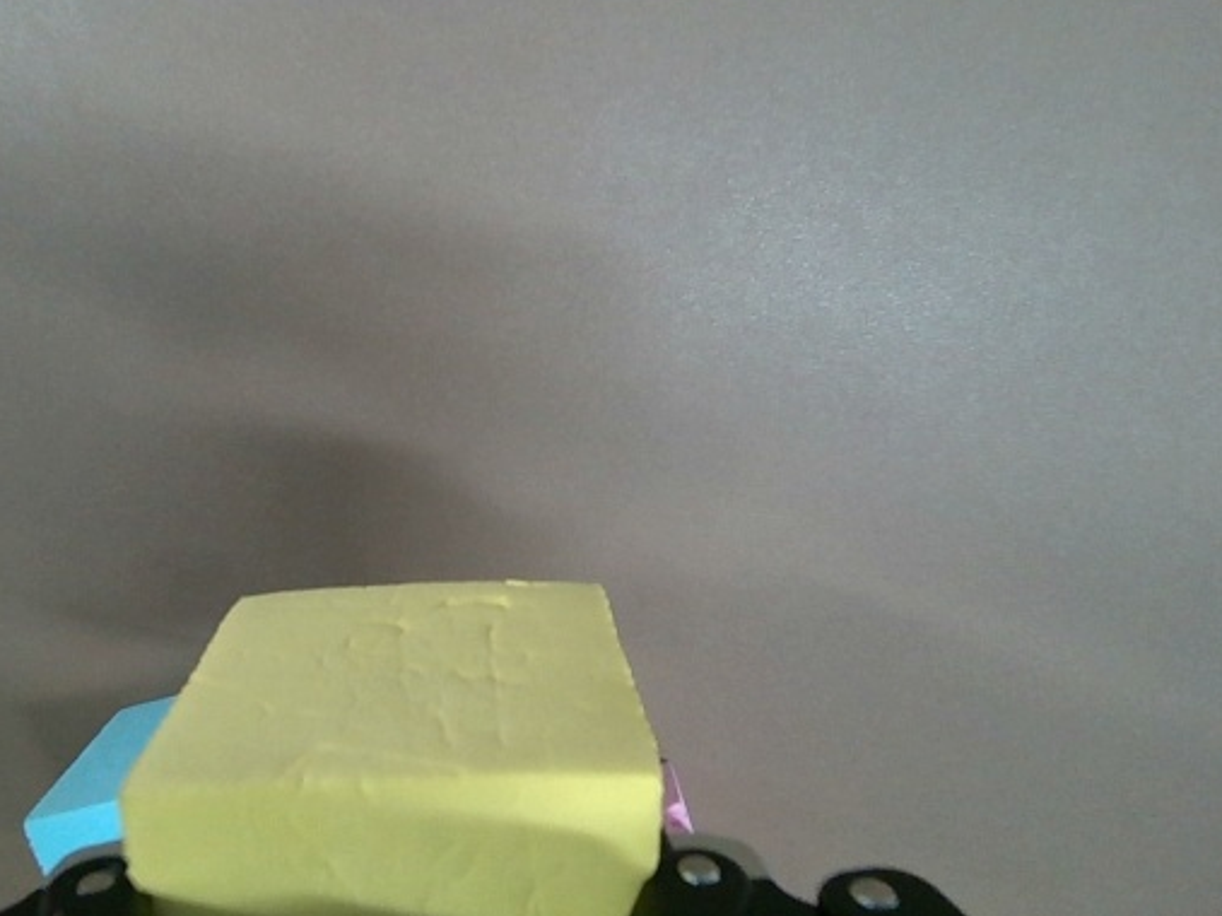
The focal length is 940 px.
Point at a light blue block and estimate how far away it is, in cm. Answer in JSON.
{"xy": [78, 818], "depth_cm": 22.9}
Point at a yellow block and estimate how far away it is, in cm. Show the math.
Pixel: (389, 803)
Edge pixels: (124, 795), (659, 795)
Apparent size = 659 - 124 = 535 px
True size: about 6.2 cm
Distance = focal length * true size / apparent size = 940 * 6.2 / 535 = 10.9 cm
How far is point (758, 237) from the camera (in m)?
0.25
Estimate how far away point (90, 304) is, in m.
0.26
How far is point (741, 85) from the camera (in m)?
0.24
